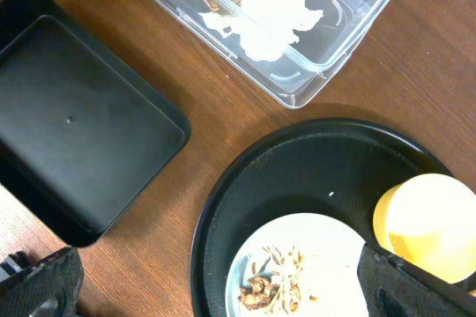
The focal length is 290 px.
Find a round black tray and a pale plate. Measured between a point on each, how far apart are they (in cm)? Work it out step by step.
Round black tray: pixel (323, 166), depth ≈ 36.5 cm
Pale plate: pixel (324, 238), depth ≈ 34.6 cm
Offset across the image ≈ 8.6 cm
Depth offset = 36.5 − 34.6 = 1.9 cm
Total distance = √(offset across the image² + depth offset²) = √(8.6² + 1.9²) = 8.8 cm
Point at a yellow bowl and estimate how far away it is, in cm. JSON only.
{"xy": [430, 221], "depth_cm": 35.3}
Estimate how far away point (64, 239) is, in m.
0.301
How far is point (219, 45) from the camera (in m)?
0.375
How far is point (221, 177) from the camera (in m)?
0.343
